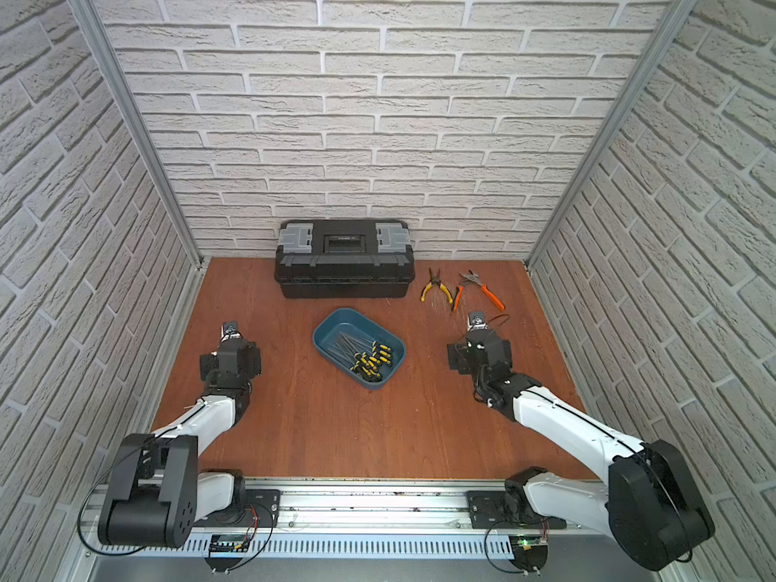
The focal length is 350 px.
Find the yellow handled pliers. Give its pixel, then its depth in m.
(436, 280), 1.180 m
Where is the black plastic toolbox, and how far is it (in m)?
(315, 259), 0.994 m
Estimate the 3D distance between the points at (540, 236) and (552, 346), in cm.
38.1
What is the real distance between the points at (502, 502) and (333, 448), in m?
0.381
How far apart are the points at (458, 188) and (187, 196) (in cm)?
82.1
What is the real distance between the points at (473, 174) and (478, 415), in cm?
66.9
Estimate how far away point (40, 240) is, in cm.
62.0
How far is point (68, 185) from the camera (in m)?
0.680
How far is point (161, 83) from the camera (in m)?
0.833
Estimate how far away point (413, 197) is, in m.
1.085
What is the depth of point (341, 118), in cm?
90.1
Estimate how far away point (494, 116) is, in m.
0.889
